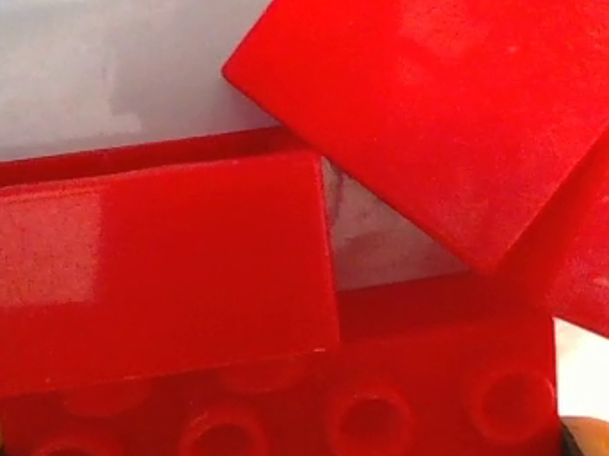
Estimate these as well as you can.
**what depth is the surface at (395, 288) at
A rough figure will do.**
0.09 m

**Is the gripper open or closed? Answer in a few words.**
Can't tell from this view

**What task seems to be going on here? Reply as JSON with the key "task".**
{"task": "picking up or sorting toy building bricks"}

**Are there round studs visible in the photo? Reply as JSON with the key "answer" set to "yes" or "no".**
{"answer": "yes"}

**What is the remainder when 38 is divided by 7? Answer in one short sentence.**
The remainder is 3.

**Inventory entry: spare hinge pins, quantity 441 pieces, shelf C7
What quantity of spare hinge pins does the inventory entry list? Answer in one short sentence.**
The entry lists 441 pieces.

